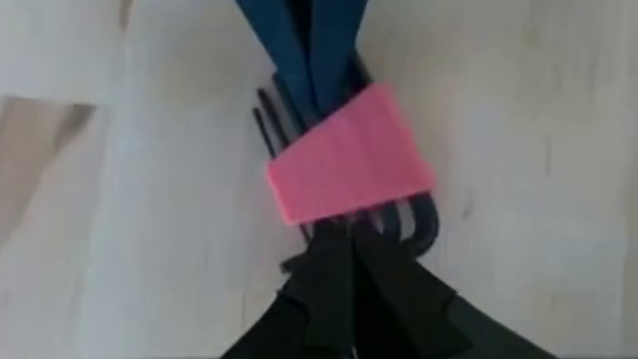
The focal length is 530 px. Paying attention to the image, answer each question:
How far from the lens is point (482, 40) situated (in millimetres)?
134

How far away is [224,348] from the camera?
0.425 feet

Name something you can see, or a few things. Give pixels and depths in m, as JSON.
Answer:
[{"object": "red holder", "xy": [351, 155], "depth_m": 0.124}]

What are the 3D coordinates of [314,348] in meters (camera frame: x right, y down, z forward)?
(-0.001, 0.019, 0.061)

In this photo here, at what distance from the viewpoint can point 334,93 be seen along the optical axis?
12.4 centimetres

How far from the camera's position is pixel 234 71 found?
0.448 ft

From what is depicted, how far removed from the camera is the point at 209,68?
0.450 feet

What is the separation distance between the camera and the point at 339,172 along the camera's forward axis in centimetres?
12.4

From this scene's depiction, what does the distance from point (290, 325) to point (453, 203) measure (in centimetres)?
7.5

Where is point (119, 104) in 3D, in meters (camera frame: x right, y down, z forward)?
(-0.052, -0.020, 0.137)

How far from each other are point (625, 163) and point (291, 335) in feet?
0.339

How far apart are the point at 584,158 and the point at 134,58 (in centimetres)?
11.6

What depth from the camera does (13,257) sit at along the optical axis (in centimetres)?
13.5

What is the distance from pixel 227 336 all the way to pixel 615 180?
0.101 m

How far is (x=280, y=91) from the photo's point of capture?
13.4cm
